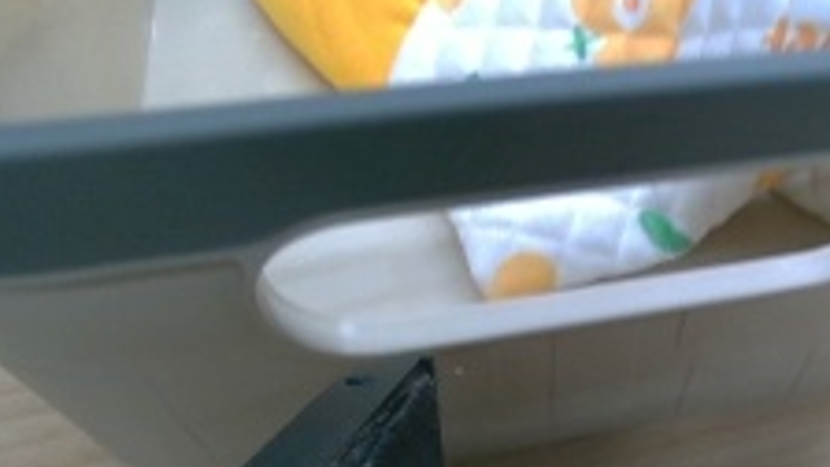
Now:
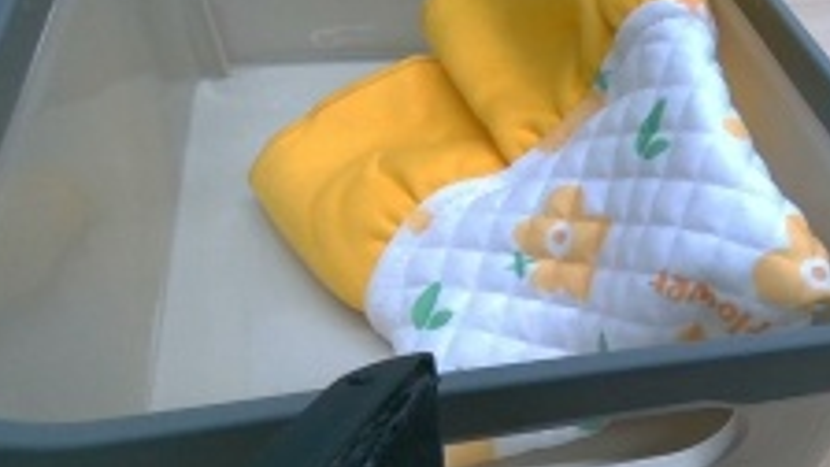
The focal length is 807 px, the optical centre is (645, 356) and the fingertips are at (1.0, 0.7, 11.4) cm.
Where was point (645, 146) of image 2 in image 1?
out of view
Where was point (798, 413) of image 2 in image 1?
out of view
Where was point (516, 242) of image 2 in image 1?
[576, 14]
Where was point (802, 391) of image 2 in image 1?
out of view
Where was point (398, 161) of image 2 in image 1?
out of view
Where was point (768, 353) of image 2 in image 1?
out of view
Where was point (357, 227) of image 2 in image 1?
[372, 8]
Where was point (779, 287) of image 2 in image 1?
out of view
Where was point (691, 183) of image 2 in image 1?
out of view
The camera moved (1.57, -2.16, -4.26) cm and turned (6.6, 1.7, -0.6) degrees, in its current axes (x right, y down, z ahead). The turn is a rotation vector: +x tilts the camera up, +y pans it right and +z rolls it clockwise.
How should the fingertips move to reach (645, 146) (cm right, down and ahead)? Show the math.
Match in image 1: out of view, so can't triangulate
Estimated depth ~ 19.7 cm
Right of the camera = (x - centre x) * depth / focal length = (645 - 645) * 19.7 / 807 = 0.0 cm
Down from the camera = (y - centre y) * depth / focal length = (146 - 356) * 19.7 / 807 = -5.1 cm
Offset = (right, down, depth) - fingertips = (0.0, -5.1, 19.7) - (1.0, 0.7, 11.4) = (-1.0, -5.8, 8.3) cm
Between the fingers? no
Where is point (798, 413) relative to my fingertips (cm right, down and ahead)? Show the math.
Match in image 1: out of view, so can't triangulate
Estimated depth ~ 16.0 cm
Right of the camera = (x - centre x) * depth / focal length = (798 - 645) * 16.0 / 807 = 3.0 cm
Down from the camera = (y - centre y) * depth / focal length = (413 - 356) * 16.0 / 807 = 1.1 cm
Offset = (right, down, depth) - fingertips = (3.0, 1.1, 16.0) - (1.0, 0.7, 11.4) = (2.0, 0.4, 4.6) cm
Between the fingers? no
